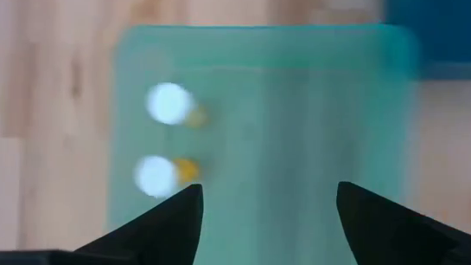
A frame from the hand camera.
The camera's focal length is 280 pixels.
Check whether the small white cap @ [169, 100] measures more than 5 centimeters from side to side.
A: No
B: Yes
Answer: A
I'd like the distance from the camera to the small white cap @ [169, 100].
A: 34.5 centimeters
B: 18.1 centimeters
Answer: B
